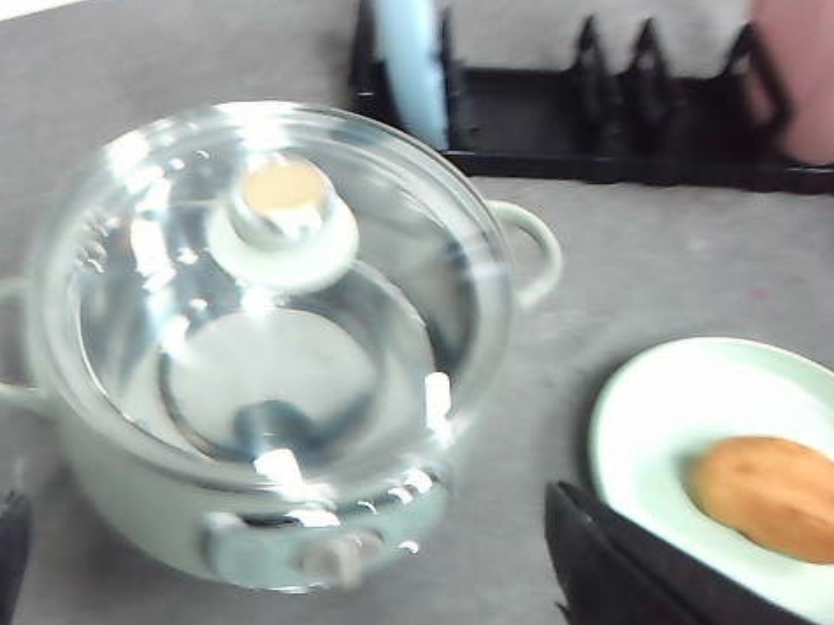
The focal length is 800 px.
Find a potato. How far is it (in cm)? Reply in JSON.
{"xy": [771, 488], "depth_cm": 44.0}
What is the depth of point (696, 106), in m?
0.686
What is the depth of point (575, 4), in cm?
79.5
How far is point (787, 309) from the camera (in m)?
0.578
